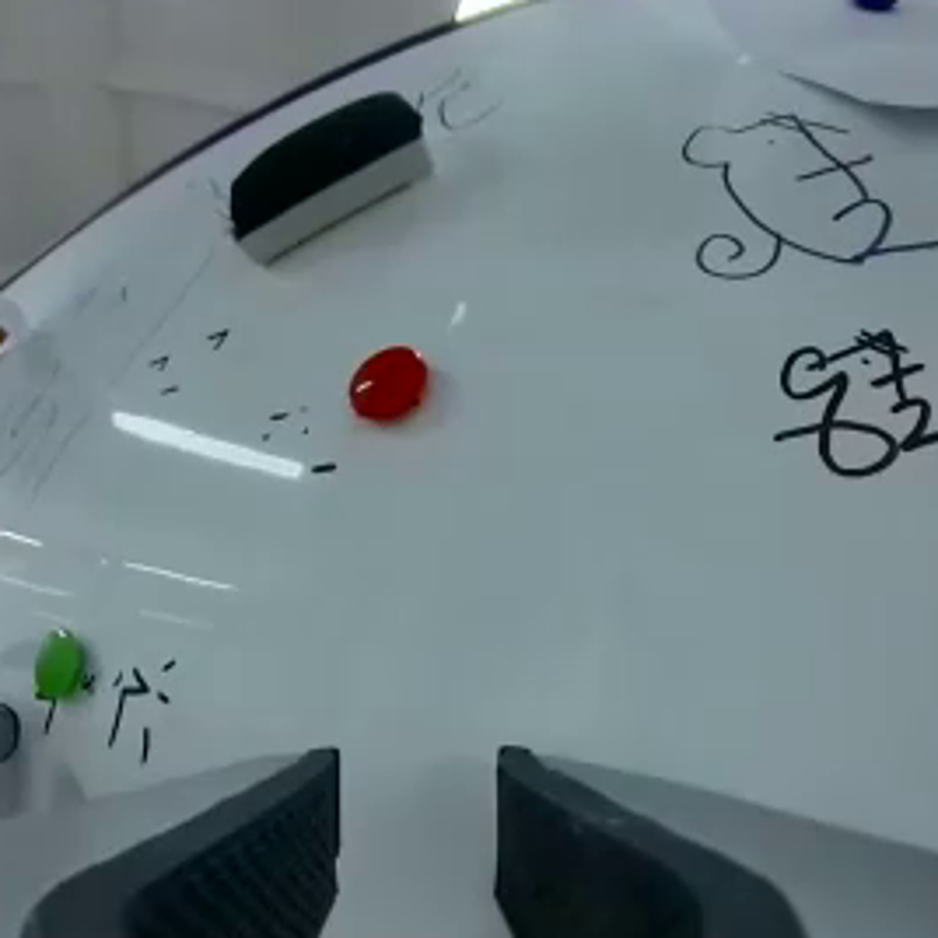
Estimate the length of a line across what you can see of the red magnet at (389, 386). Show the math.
Physical size ≈ 2.9 cm
Edges: (358, 418), (418, 358)
Size in pixels = √((418 − 358)² + (418 − 358)²) = 85 px
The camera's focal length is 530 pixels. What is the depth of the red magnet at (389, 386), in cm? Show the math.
Depth = focal length × physical size / size in pixels = 530 × 2.9 / 85 = 18.1 cm
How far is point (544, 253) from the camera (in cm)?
19.0
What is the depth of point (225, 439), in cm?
21.4
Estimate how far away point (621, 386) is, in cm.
15.1
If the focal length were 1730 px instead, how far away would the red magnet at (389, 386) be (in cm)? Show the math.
Depth = focal length × physical size / size in pixels = 1730 × 2.9 / 85 = 59.0 cm
